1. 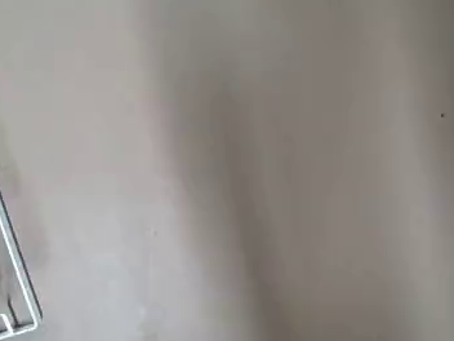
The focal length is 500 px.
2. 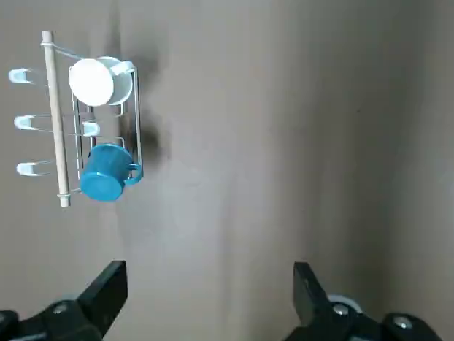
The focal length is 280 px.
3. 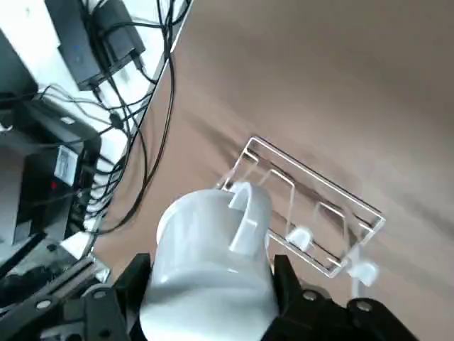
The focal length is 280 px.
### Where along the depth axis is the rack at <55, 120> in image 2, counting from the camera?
about 15.5 inches

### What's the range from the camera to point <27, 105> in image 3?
about 21.8 inches

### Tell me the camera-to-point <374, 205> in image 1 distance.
about 19.1 inches

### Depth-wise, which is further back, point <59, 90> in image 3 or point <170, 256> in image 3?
point <59, 90> in image 3

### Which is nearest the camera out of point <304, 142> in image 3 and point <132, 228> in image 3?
point <304, 142> in image 3

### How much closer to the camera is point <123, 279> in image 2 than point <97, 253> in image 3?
20.3 inches

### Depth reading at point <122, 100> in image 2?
about 18.0 inches

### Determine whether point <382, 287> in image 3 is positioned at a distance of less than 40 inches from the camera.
yes

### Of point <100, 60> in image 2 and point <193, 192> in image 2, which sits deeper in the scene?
point <193, 192> in image 2

